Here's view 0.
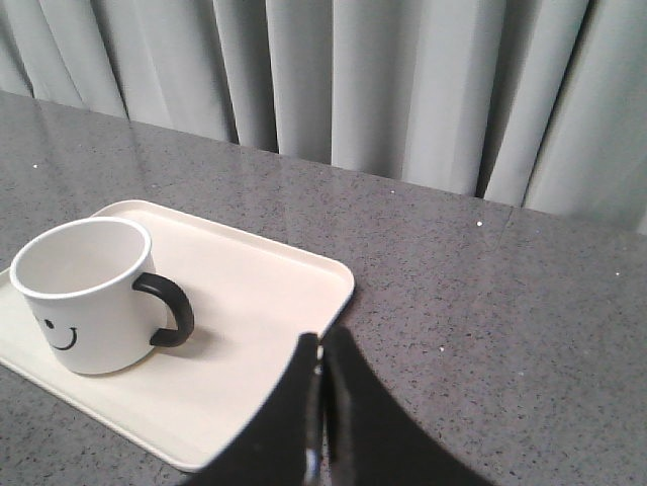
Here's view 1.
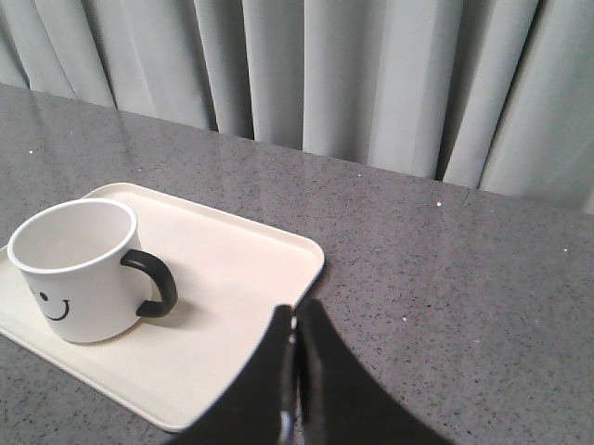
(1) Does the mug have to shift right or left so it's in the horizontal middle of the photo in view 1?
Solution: right
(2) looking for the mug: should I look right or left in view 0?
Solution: left
